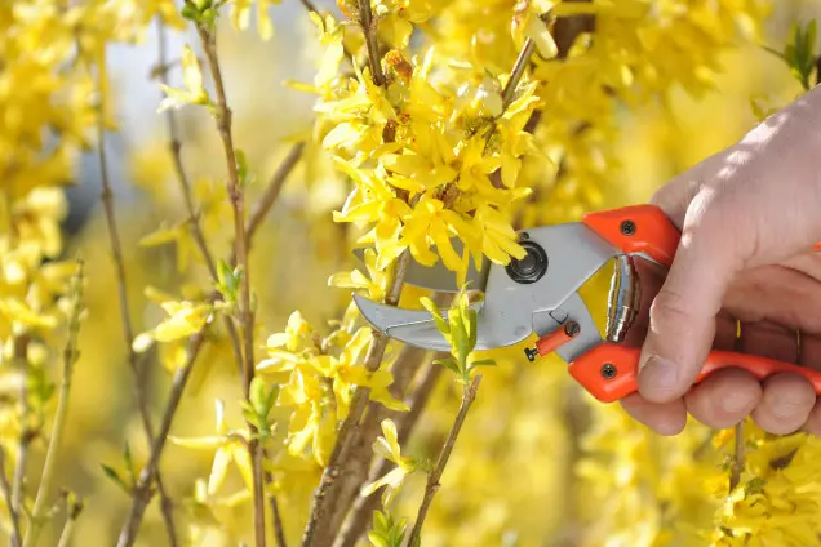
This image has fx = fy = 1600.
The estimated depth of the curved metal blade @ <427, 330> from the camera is 52.9cm.
